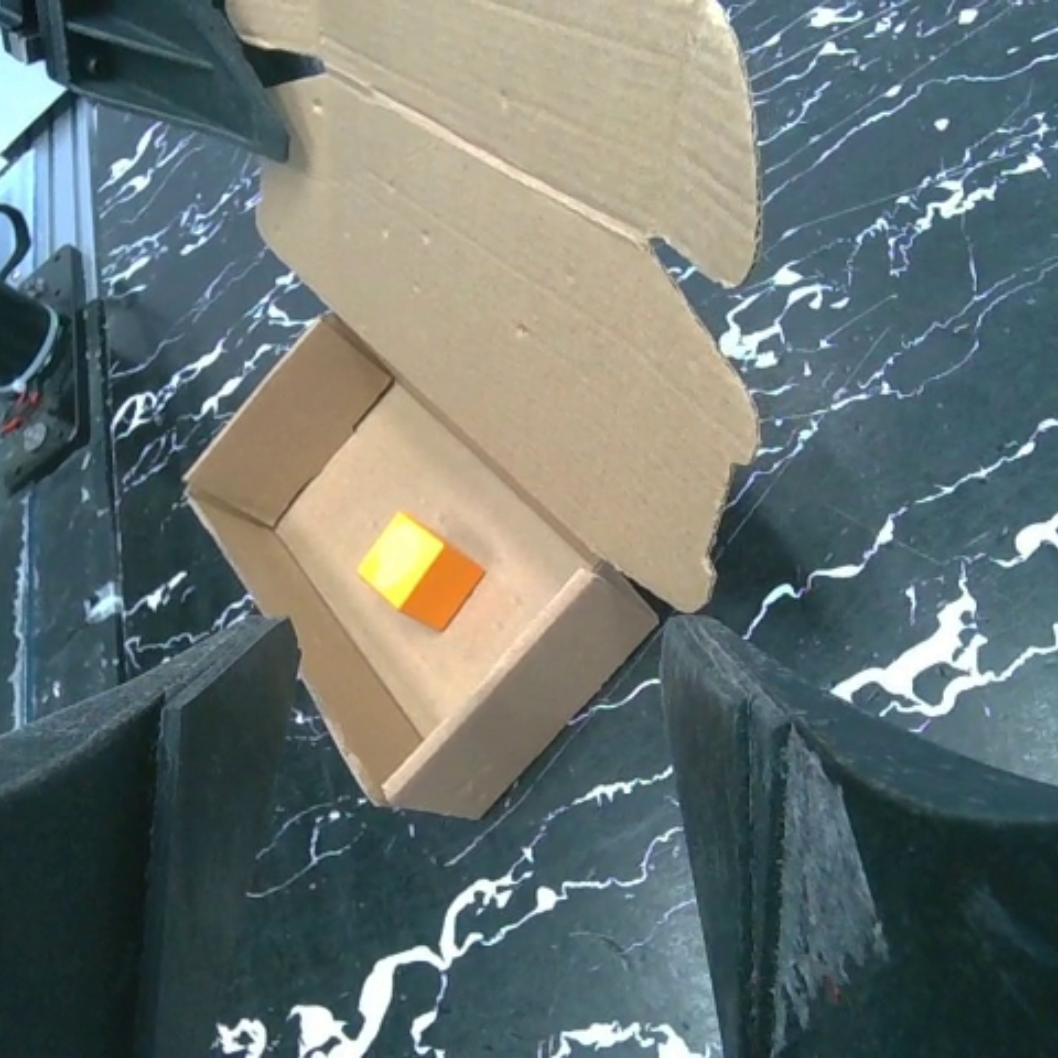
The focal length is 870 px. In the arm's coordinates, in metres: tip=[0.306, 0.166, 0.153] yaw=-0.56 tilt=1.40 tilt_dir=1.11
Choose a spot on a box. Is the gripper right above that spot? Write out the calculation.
Box: pixel (510, 380)
Going straight down, the gripper lands at: (713, 783)
Gap right in the picture ~ -0.023 m
Gap up in the picture ~ 0.102 m
Picture right, in the arm's axes = (cos(yaw), sin(yaw)) = (cos(-0.56), sin(-0.56)) = (0.847, -0.531)
Picture up, in the arm's axes = (-sin(yaw), cos(yaw)) = (0.531, 0.847)
Move = gap right * picture right + gap up * picture up = -0.023 * (0.847, -0.531) + 0.102 * (0.531, 0.847) = (0.035, 0.099) m
New position = tip + move = (0.306, 0.166) + (0.035, 0.099) = (0.341, 0.265) m
Length of the move = sqrt(0.035**2 + 0.099**2) = 0.105 m
Lined up (within 0.02 m)? 0.105 >= 0.02, so no
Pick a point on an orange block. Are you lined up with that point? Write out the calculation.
Orange block: pixel (422, 574)
Going straight down, the gripper lands at: (713, 783)
Gap right in the picture ~ -0.086 m
Gap up in the picture ~ 0.076 m
Picture right, in the arm's axes = (cos(yaw), sin(yaw)) = (cos(-0.56), sin(-0.56)) = (0.847, -0.531)
Picture up, in the arm's axes = (-sin(yaw), cos(yaw)) = (0.531, 0.847)
Move = gap right * picture right + gap up * picture up = -0.086 * (0.847, -0.531) + 0.076 * (0.531, 0.847) = (-0.032, 0.110) m
New position = tip + move = (0.306, 0.166) + (-0.032, 0.110) = (0.274, 0.276) m
Length of the move = sqrt((-0.032)**2 + 0.110**2) = 0.115 m
Lined up (within 0.02 m)? 0.115 >= 0.02, so no
